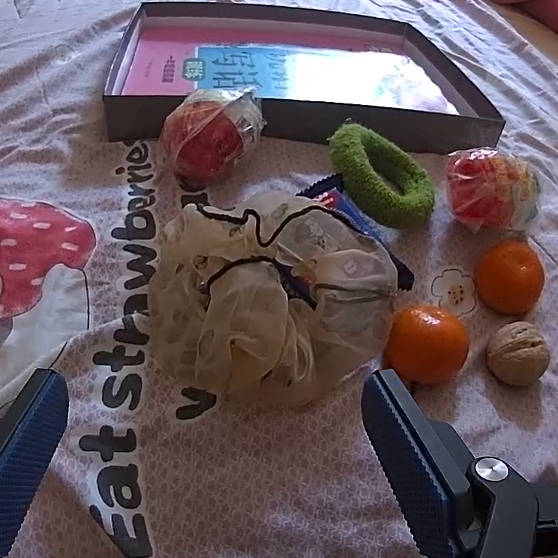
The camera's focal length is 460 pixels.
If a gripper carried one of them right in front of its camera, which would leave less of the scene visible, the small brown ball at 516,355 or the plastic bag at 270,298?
The plastic bag
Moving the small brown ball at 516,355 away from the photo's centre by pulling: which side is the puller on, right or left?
Right
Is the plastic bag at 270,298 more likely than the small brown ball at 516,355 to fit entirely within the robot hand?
No
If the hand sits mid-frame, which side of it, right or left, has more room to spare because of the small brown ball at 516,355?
Left
